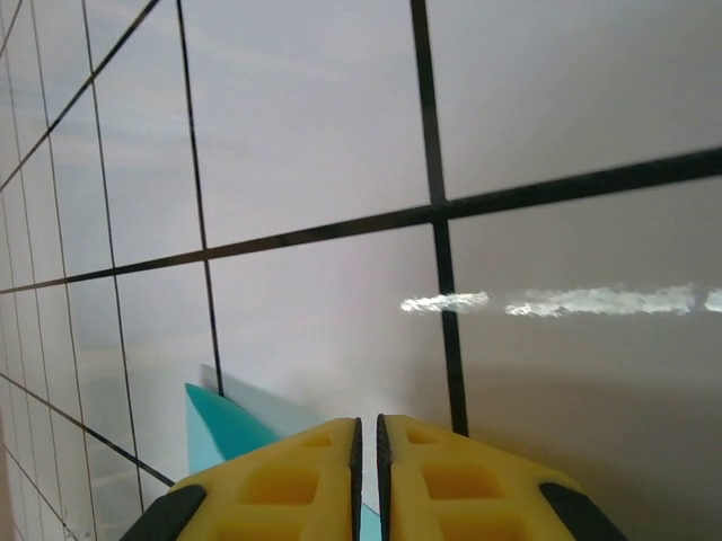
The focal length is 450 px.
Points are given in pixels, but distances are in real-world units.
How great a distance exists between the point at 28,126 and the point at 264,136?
0.309m

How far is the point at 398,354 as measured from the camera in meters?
0.101

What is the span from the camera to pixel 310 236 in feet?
0.390

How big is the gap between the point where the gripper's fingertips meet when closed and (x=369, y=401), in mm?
17

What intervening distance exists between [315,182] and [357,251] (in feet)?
0.075

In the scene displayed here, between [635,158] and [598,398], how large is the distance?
3.8 centimetres

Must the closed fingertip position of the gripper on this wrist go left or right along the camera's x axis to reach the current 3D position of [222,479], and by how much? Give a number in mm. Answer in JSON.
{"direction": "left", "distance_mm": 22}

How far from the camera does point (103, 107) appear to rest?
0.717 feet

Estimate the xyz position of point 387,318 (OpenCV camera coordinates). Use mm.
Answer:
(6, 10, 103)

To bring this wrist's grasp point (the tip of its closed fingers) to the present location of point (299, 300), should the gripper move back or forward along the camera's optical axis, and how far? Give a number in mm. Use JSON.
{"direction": "forward", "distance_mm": 31}

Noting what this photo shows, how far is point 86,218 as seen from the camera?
254mm

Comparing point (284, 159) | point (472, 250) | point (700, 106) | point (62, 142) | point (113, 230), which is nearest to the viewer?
point (700, 106)

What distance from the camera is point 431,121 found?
9.0 cm

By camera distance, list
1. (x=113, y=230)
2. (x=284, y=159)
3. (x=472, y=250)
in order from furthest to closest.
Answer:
(x=113, y=230), (x=284, y=159), (x=472, y=250)

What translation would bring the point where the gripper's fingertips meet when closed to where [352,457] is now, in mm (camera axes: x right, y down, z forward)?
(-3, -4, -19)

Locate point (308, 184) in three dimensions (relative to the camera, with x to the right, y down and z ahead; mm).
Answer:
(-14, -24, 117)

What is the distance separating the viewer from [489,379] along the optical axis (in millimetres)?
86

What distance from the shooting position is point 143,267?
0.659 feet

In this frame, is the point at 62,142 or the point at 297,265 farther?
the point at 62,142

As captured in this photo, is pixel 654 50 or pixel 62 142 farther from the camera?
pixel 62 142

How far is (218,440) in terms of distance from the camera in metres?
0.140

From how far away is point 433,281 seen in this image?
9.3 cm

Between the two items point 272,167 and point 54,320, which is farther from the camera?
point 54,320

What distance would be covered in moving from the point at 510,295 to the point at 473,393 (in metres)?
0.022

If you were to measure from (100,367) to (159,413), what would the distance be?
8.4 cm

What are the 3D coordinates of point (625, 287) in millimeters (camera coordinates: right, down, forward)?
(41, 2, 69)
